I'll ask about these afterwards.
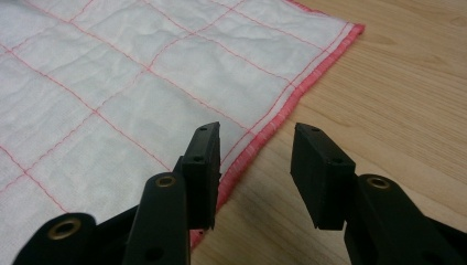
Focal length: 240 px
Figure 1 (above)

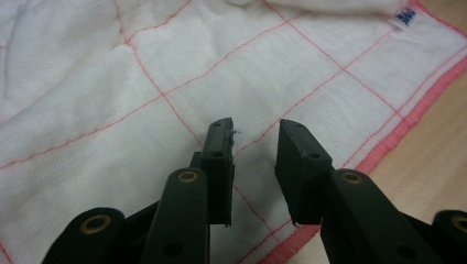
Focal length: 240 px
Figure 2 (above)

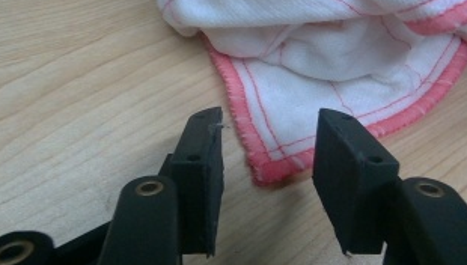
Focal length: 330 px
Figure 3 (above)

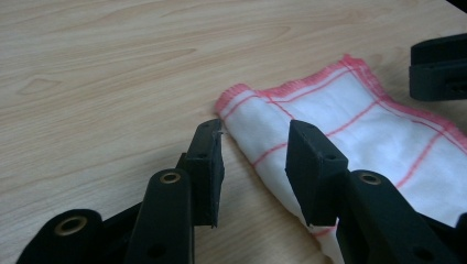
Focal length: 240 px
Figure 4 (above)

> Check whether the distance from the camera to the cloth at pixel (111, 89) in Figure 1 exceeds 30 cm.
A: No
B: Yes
A: No
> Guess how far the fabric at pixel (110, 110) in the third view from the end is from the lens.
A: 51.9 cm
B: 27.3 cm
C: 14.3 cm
C: 14.3 cm
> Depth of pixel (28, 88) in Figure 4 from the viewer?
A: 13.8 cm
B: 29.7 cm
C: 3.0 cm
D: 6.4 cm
A: 13.8 cm
